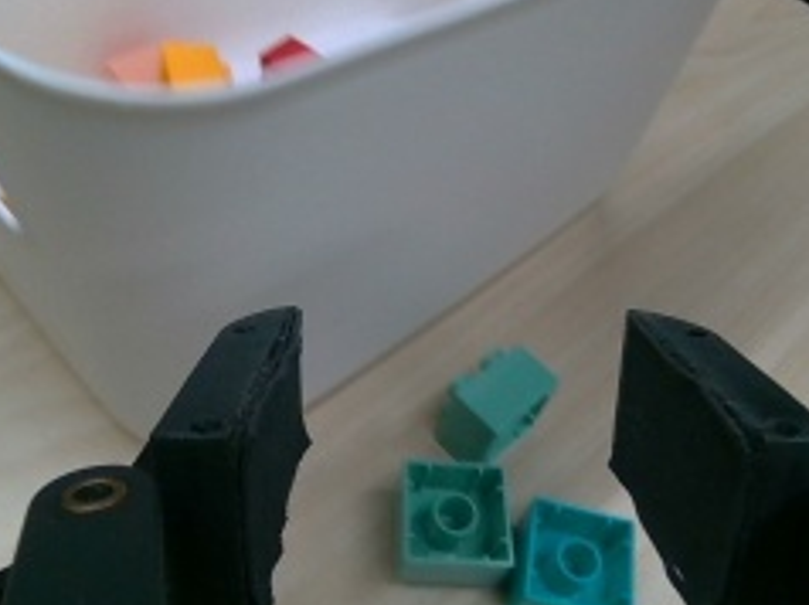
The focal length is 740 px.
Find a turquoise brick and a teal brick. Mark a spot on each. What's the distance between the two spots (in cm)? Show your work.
Turquoise brick: pixel (572, 579), depth ≈ 21.1 cm
Teal brick: pixel (497, 395), depth ≈ 23.3 cm
Offset across the image ≈ 5.4 cm
Depth offset = 23.3 - 21.1 = 2.2 cm
Straight-line distance = √(offset across the image² + depth offset²) = √(5.4² + 2.2²) = 5.8 cm
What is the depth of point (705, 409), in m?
0.079
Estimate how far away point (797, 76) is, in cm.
43.0
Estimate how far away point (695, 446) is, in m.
0.081
